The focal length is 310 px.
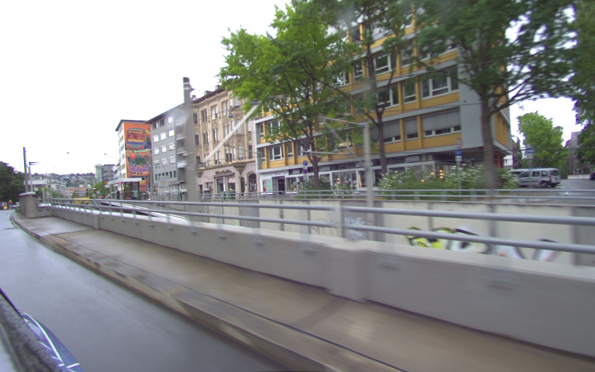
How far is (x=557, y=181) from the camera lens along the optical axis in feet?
97.0

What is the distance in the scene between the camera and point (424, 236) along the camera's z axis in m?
11.4

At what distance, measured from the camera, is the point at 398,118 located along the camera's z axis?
28.2 metres

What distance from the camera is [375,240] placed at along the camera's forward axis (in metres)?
12.4

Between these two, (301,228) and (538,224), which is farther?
(301,228)

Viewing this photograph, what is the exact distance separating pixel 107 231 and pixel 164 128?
2350 inches

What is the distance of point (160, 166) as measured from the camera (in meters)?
66.2

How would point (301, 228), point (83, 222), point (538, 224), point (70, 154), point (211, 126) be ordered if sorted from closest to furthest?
point (538, 224), point (83, 222), point (301, 228), point (70, 154), point (211, 126)

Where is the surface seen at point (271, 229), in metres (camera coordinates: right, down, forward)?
(-1.21, 2.42, 17.17)

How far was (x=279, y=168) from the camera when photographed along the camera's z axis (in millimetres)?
39518

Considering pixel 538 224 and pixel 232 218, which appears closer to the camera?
pixel 232 218

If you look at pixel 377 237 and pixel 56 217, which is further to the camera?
pixel 56 217

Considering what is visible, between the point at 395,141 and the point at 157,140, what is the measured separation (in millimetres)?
54080

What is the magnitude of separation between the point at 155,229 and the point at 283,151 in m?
32.5

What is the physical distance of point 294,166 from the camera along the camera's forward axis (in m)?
37.7

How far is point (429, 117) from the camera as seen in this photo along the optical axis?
26.9 m

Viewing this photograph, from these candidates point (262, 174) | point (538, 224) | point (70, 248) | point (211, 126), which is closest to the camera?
point (70, 248)

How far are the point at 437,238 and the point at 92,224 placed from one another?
40.3ft

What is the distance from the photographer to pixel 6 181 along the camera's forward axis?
7450 centimetres

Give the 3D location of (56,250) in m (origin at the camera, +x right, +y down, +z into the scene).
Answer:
(-6.07, 1.65, 7.93)

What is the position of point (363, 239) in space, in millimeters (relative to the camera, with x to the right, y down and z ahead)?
(3000, 2251, 13097)

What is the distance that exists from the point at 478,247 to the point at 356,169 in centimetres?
2241

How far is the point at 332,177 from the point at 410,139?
31.3 ft
